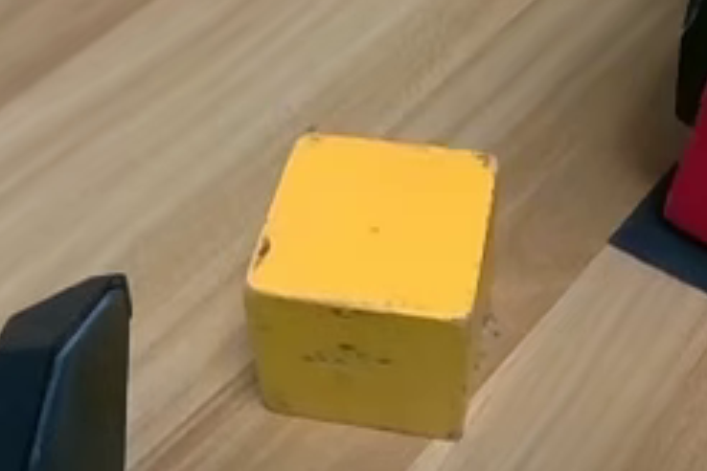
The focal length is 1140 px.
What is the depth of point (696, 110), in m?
0.242
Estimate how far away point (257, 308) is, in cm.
20.2
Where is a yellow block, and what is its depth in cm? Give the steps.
Location: (372, 257)
Edges: (346, 420), (390, 142)
Size in pixels = √((390 - 346)² + (420 - 142)²) = 281 px
Actual size ≈ 5.4 cm
Depth = focal length · actual size / size in pixels = 1140 · 5.4 / 281 = 21.9 cm
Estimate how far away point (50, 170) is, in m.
0.273
